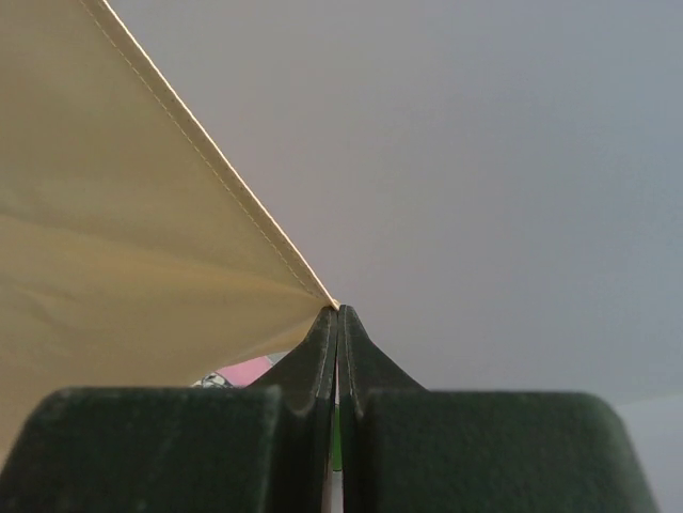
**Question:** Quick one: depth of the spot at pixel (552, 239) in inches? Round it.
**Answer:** approx. 21 in

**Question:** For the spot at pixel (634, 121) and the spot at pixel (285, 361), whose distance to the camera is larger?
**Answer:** the spot at pixel (634, 121)

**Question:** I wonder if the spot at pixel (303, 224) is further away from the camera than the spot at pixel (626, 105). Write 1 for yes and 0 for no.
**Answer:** 1

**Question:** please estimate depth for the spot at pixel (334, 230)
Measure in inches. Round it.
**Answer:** approx. 24 in

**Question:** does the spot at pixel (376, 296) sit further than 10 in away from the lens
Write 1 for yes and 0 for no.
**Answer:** 1

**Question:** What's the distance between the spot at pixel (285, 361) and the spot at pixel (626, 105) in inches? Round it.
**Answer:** approx. 20 in

